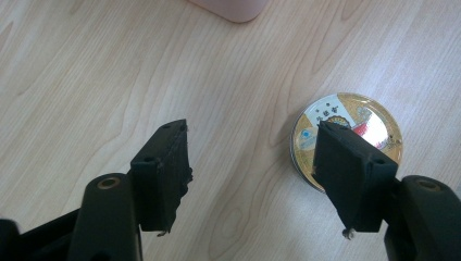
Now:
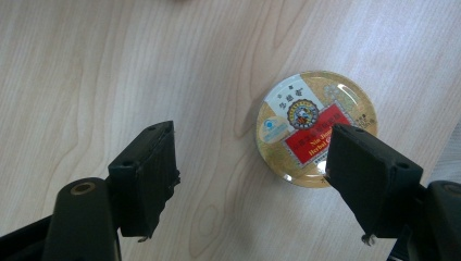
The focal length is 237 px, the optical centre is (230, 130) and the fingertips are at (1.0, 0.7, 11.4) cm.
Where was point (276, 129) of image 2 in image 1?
[312, 139]
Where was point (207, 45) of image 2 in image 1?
[254, 63]
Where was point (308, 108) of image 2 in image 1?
[341, 124]
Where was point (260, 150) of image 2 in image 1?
[295, 156]
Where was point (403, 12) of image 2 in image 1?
[424, 59]
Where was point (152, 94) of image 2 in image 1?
[198, 98]
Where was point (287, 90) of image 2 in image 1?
[324, 107]
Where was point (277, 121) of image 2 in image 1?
[313, 131]
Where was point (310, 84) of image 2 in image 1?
[345, 104]
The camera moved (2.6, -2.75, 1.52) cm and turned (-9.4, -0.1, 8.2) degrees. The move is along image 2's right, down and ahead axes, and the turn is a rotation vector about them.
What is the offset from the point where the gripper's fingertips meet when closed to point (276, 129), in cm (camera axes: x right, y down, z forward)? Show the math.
In image 1: (312, 139)
Lens distortion: small
Corrected for the turn = (312, 139) rotated by (9.4, 0.1, -8.2) degrees = (311, 88)
Parallax in y = 88 - 129 = -41 px
Pixels from centre = 88 - 130 = -42 px
Depth = (focal length * move down - pixels from centre * move ahead) / parallax = (237 * (-2.75) - (-42) * 1.52) / (-41) = (-651.75 - (-63.84)) / (-41) = -587.91 / (-41) = 14.3 cm
Right of the camera = (x - centre x) * depth / focal length = (276 - 230) * 14.3 / 237 = 2.8 cm
Down from the camera = (y - centre y) * depth / focal length = (129 - 130) * 14.3 / 237 = -0.1 cm
From the fingertips = (right, down, depth) - fingertips = (2.8, -0.1, 14.3) - (1.0, 0.7, 11.4) = (1.8, -0.8, 2.9) cm
Is that point where the fingertips would close? no
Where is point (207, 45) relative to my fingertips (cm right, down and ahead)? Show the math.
In image 1: (254, 63)
Lens distortion: small
Corrected for the turn = (254, 63) rotated by (9.4, 0.1, -8.2) degrees = (243, 16)
Parallax in x = 243 - 207 = 36 px
Pixels from centre = 243 - 230 = 13 px
Depth = (focal length * move right - pixels from centre * move ahead) / parallax = (237 * 2.6 - 13 * 1.52) / 36 = (616.2 - 19.76) / 36 = 596.44 / 36 = 16.6 cm
Right of the camera = (x - centre x) * depth / focal length = (207 - 230) * 16.6 / 237 = -1.6 cm
Down from the camera = (y - centre y) * depth / focal length = (45 - 130) * 16.6 / 237 = -6.0 cm
From the fingertips = (right, down, depth) - fingertips = (-1.6, -6.0, 16.6) - (1.0, 0.7, 11.4) = (-2.6, -6.7, 5.2) cm
Is that point where the fingertips would close? no
